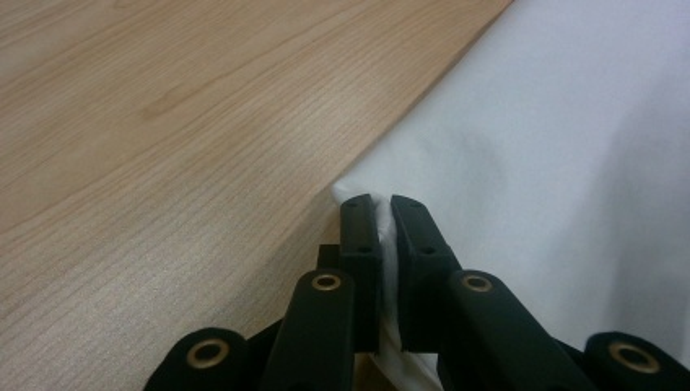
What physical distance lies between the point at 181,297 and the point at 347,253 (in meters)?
0.060

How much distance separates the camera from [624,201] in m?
0.132

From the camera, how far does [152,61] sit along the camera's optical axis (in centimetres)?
14.3

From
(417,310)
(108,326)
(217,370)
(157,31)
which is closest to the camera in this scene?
(217,370)

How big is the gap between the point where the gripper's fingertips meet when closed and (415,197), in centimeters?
1.5

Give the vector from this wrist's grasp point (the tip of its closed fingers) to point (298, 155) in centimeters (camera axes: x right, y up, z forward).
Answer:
(-2.7, 2.3, 1.9)

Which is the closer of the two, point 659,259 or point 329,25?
point 659,259

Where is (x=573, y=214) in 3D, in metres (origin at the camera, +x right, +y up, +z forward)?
(0.080, -0.006, 0.123)

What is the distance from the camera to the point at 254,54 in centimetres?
15.2

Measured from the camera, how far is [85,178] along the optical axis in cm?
11.8

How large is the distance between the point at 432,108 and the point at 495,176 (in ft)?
0.122

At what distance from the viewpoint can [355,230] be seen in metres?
0.086

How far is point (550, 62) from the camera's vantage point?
0.558 ft

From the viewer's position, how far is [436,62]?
0.164 metres

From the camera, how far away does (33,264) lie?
104 millimetres

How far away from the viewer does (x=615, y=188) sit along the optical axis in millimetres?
135

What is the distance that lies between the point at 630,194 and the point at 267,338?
145mm

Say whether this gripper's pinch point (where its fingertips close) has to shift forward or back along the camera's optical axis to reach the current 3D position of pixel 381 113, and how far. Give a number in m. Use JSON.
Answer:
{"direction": "forward", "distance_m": 0.033}

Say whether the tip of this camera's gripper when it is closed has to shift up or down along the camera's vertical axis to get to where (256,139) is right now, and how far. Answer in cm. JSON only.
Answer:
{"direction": "up", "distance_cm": 2.9}

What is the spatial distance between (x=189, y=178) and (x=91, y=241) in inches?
1.37

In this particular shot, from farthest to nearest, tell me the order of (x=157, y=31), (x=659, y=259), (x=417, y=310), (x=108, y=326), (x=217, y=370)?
(x=157, y=31) → (x=659, y=259) → (x=108, y=326) → (x=417, y=310) → (x=217, y=370)

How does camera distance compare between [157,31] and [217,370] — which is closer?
[217,370]

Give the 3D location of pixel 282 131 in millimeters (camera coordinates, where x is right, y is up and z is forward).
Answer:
(-24, 25, 136)

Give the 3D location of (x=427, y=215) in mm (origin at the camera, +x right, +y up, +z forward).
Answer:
(21, -5, 92)

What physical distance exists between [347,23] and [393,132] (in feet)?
0.233

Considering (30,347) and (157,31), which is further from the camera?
(157,31)

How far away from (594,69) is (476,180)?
0.105 meters
